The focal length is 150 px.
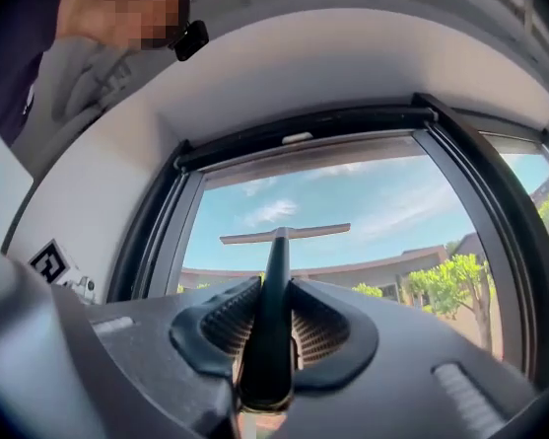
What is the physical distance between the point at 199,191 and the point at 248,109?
1.058ft

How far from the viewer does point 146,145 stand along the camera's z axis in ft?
1.161

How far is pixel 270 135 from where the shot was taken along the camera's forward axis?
0.344 meters

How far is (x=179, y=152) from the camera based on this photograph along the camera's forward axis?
17.93 inches

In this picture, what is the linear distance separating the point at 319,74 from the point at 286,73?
0.093 meters

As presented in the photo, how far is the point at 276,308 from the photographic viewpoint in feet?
0.310

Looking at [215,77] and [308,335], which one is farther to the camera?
[215,77]

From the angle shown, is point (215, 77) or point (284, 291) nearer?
point (284, 291)

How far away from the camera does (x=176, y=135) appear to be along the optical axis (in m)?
0.448

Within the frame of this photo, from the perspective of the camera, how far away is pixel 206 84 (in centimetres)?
31.2

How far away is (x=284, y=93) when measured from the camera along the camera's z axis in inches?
13.63

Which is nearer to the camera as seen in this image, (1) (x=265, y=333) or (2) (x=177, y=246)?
(1) (x=265, y=333)

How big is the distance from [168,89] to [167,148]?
201 millimetres

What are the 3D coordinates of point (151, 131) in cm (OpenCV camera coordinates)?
(-40.8, -28.4, 36.0)

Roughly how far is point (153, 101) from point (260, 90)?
36.2 cm

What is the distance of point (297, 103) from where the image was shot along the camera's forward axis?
36.9 cm

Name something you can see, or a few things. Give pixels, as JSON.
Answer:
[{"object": "blade", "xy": [284, 235]}]

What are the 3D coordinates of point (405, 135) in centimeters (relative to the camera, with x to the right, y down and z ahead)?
(39.3, -24.4, 32.0)
